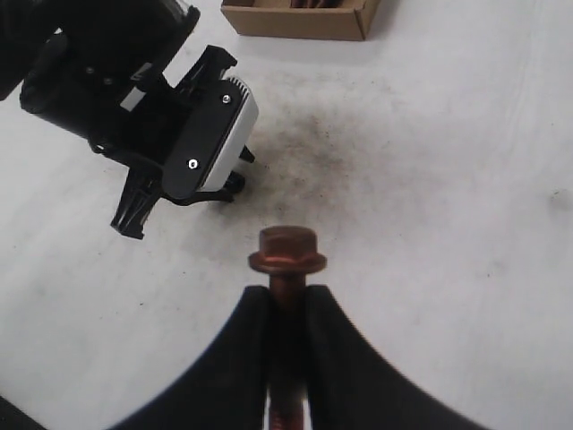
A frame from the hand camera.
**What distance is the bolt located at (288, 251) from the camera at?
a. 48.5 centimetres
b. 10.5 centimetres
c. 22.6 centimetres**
b

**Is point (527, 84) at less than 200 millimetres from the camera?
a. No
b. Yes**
a

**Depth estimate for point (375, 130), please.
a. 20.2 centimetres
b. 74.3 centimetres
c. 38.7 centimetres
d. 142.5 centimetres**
c

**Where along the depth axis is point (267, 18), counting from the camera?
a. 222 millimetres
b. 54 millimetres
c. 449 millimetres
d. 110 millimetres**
c

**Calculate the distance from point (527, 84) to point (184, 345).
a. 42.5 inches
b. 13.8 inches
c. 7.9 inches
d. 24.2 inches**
b

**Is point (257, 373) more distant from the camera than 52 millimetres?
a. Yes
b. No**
a

